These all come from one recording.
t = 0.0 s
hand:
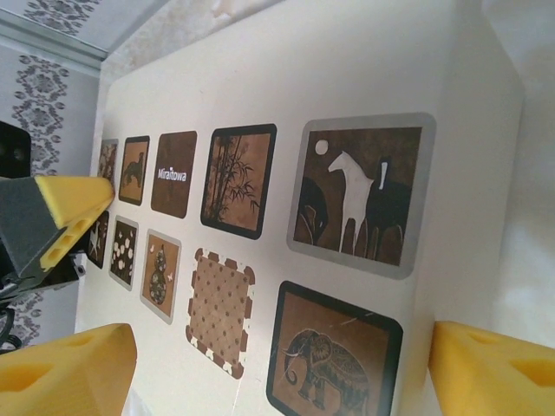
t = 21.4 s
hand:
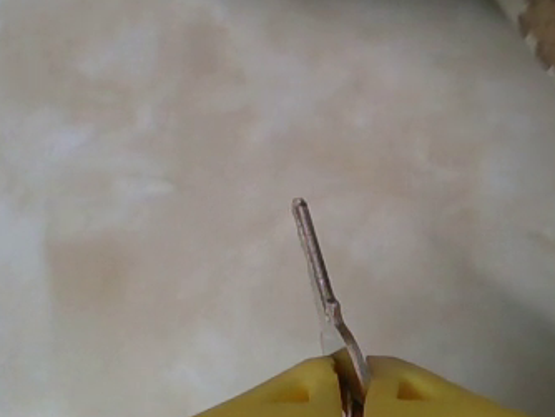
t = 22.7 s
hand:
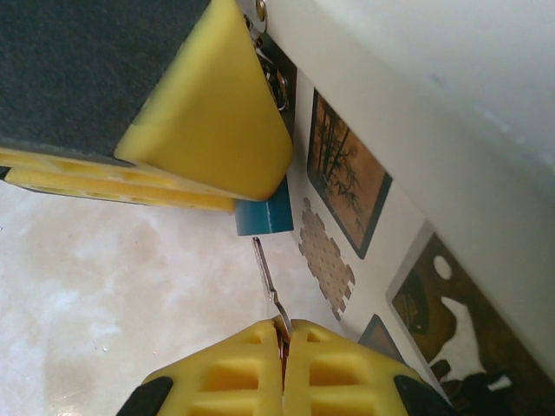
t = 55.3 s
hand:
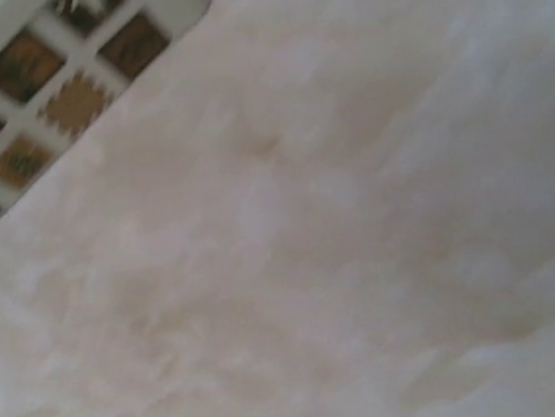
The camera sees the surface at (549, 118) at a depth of 22.9 centimetres.
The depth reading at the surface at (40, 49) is 24.3 centimetres.
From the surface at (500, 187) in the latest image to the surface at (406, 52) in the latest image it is 6.7 centimetres.
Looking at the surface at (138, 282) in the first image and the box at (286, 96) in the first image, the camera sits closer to the box at (286, 96) in the first image.
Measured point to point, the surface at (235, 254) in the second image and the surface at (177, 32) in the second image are 7.1 centimetres apart.
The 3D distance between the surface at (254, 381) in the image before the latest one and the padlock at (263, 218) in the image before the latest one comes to 3.8 centimetres.
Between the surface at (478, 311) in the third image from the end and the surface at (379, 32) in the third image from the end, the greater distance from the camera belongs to the surface at (379, 32) in the third image from the end.
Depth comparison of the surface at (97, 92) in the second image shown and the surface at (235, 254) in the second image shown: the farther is the surface at (97, 92) in the second image shown.
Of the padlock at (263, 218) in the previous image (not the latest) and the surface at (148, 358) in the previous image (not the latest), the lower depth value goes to the padlock at (263, 218) in the previous image (not the latest).
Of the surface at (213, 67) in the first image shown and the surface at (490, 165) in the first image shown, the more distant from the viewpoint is the surface at (213, 67) in the first image shown.
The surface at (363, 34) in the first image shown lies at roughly 9.0 centimetres from the camera.
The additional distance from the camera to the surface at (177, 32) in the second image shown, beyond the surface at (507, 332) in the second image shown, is 5.7 centimetres.
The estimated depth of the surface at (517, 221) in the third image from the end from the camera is 13.6 centimetres.
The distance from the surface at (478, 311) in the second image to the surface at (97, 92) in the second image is 11.8 centimetres.
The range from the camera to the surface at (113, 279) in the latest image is 26.5 centimetres.
